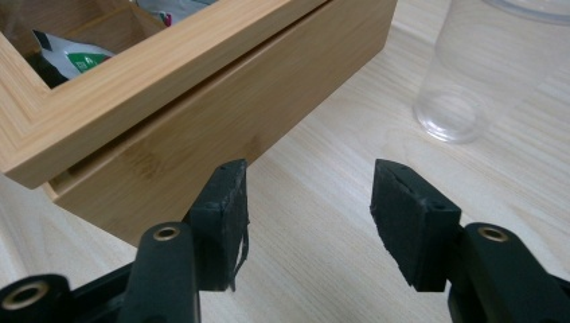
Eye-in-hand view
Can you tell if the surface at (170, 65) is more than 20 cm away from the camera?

no

